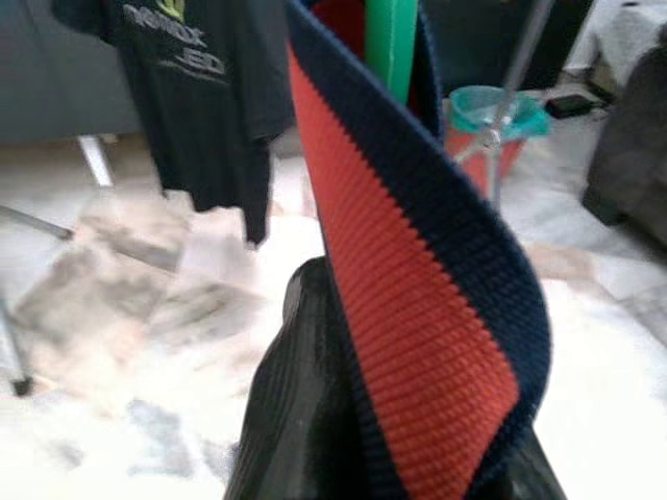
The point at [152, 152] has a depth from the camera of eighty centimetres.
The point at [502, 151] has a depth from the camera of one hundred fifteen centimetres.
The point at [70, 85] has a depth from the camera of ninety-one centimetres.
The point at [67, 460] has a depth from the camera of seventy-two centimetres.
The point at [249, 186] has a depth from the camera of seventy-four centimetres.
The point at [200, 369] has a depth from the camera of eighty-four centimetres.
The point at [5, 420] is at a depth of seventy-five centimetres.
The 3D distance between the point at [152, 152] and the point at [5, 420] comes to fifty-five centimetres.
